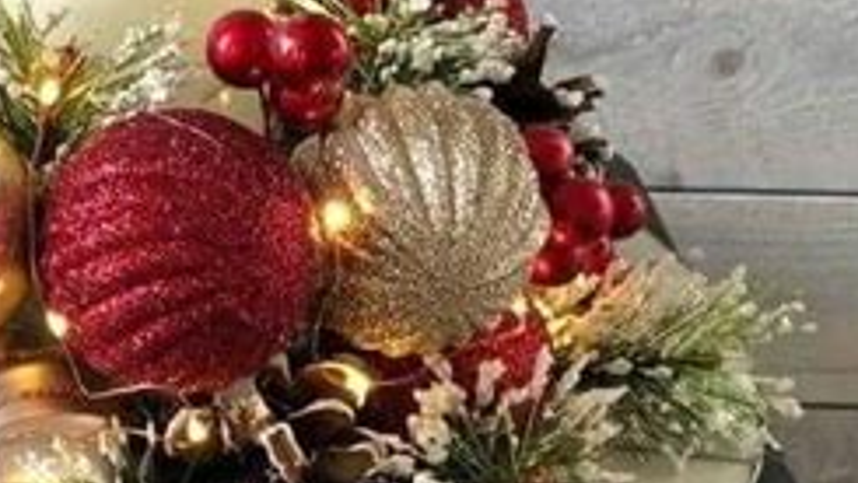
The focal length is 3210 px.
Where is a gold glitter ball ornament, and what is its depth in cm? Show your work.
Pixel: (421, 218)
Edges: (414, 351), (432, 89)
Size in the image = sqrt((432 - 414)^2 + (351 - 89)^2) = 263 px
Physical size ≈ 5.8 cm
Distance = focal length * physical size / size in the image = 3210 * 5.8 / 263 = 70.8 cm
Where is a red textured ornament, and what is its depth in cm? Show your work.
Pixel: (176, 250)
Edges: (173, 110), (183, 390)
Size in the image = sqrt((183 - 173)^2 + (390 - 110)^2) = 280 px
Physical size ≈ 6.0 cm
Distance = focal length * physical size / size in the image = 3210 * 6.0 / 280 = 68.8 cm
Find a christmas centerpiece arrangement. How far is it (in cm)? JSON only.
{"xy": [106, 232], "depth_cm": 68.3}
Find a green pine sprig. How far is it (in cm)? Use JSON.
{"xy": [47, 75], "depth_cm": 72.5}
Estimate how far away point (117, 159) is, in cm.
68.8
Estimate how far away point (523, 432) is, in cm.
72.7
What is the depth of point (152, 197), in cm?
68.1
